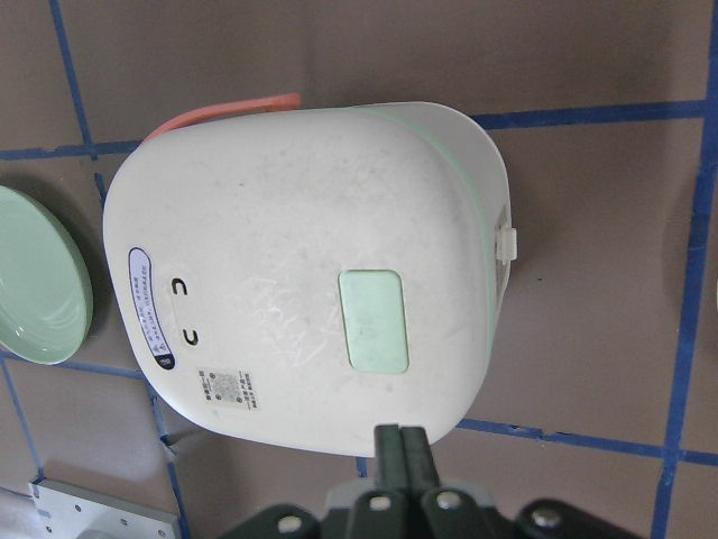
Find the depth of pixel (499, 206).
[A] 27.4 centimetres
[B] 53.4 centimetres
[A]
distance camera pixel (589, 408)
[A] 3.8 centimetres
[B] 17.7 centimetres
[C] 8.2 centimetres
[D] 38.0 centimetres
[D]
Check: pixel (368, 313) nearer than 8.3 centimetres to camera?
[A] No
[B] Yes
[A]
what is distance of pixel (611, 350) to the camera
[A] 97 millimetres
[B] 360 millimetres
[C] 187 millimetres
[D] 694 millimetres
[B]
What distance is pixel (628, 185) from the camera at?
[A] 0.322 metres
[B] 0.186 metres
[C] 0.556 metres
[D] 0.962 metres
[A]
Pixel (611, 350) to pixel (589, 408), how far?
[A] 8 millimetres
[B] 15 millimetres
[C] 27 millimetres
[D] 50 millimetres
[D]
